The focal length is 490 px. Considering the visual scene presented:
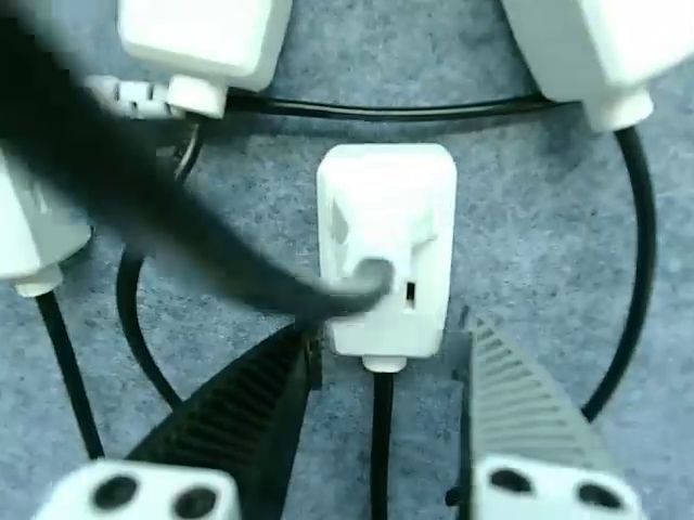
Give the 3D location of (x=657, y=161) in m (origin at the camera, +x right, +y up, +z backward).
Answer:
(0.070, 0.022, -0.111)

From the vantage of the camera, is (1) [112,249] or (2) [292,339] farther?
(1) [112,249]

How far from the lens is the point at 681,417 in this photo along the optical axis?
0.132 m

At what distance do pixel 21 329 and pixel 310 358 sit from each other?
99 mm

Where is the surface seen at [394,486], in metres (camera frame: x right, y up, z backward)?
(0.015, -0.072, -0.155)

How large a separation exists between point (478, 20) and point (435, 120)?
0.023 metres

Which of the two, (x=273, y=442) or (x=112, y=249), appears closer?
(x=273, y=442)

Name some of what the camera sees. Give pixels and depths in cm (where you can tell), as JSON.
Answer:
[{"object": "blurred black cable", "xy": [141, 207]}, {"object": "white outlet socket", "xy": [385, 232], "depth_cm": 9.2}]

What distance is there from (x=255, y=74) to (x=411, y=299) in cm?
5.8

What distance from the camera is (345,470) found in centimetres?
15.6

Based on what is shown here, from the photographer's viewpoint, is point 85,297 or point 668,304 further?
point 85,297

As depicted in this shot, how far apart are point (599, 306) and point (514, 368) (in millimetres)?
39

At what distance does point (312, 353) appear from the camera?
11.9 centimetres

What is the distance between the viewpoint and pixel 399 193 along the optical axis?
0.318ft

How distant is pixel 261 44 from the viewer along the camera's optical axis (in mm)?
92

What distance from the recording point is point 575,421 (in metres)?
0.086

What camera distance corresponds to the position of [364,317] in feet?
0.370

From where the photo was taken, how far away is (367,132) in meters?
0.118
